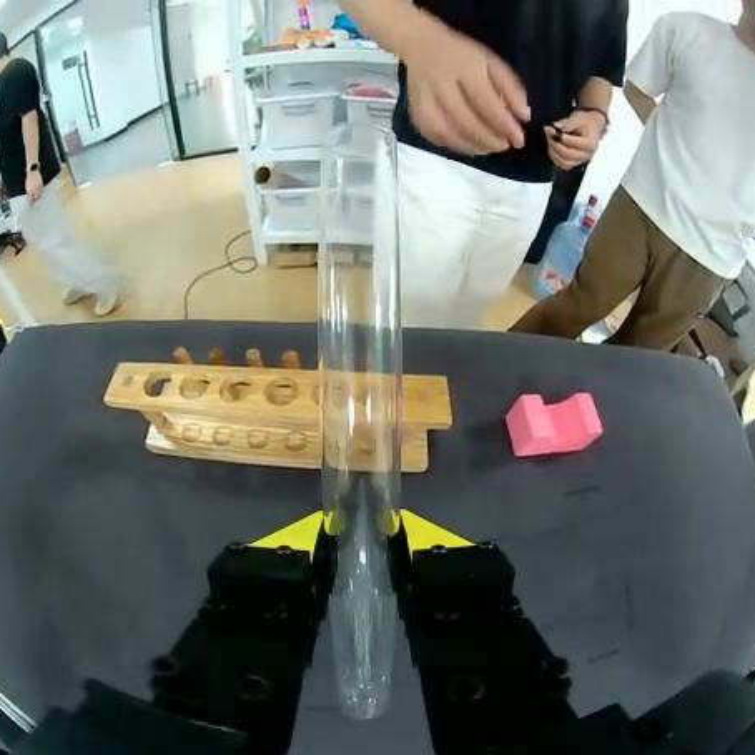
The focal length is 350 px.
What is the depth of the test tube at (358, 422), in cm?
9.4
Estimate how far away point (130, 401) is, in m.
0.20
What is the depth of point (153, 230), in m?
1.74
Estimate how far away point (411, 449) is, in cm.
27.1
